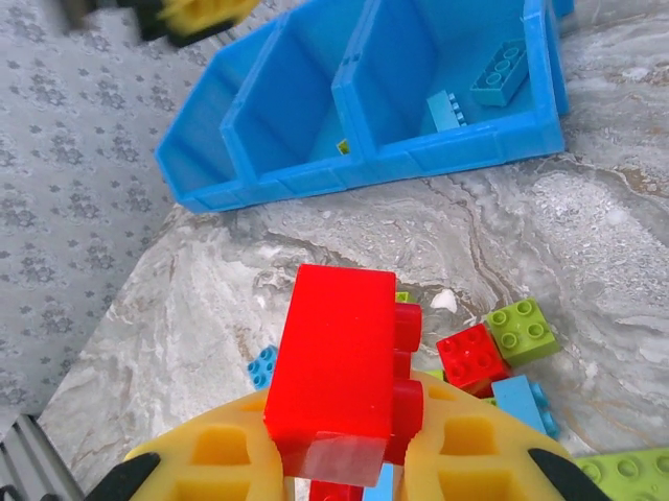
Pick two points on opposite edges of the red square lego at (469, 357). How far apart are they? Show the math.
True span ≈ 4.0 cm
Edge pixels: (457, 333), (488, 395)
Apparent span = √((488 - 457)² + (395 - 333)²) = 69 px
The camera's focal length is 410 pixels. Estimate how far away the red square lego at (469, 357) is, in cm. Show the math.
Depth = focal length × true span / apparent span = 410 × 4.0 / 69 = 23.8 cm
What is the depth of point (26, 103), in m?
0.579
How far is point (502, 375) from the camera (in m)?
0.228
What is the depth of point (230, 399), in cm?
38.1
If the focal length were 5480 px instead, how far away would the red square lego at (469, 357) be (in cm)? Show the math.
Depth = focal length × true span / apparent span = 5480 × 4.0 / 69 = 317.7 cm
